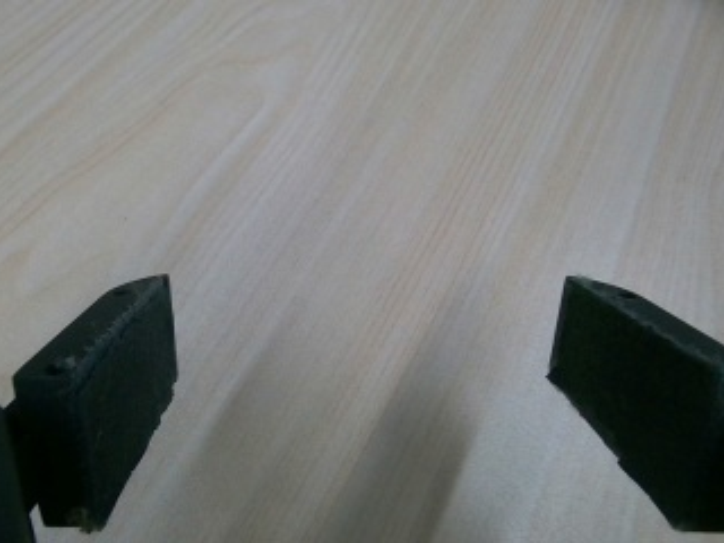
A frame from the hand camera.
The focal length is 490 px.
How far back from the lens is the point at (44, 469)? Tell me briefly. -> That's 2.4 inches.
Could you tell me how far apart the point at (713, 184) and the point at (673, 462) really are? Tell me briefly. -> Around 5.2 inches.
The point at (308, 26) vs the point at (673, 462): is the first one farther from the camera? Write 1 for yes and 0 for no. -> 1
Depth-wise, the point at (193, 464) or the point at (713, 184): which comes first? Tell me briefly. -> The point at (193, 464) is in front.
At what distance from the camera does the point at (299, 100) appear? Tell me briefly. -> 6.6 inches, roughly.
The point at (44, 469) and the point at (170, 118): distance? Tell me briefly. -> approx 5.0 inches
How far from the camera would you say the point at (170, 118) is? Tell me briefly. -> The camera is 6.3 inches from the point at (170, 118).
